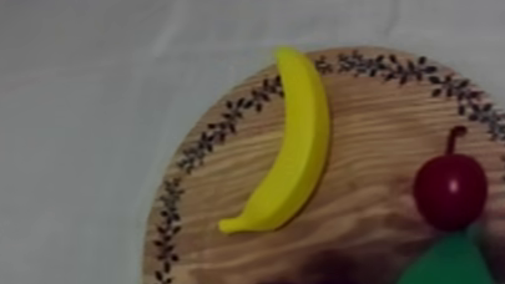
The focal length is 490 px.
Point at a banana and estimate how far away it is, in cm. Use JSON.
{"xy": [282, 192], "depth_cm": 33.1}
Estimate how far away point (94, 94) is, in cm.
49.0
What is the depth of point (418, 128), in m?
0.326
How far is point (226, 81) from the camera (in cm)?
41.8
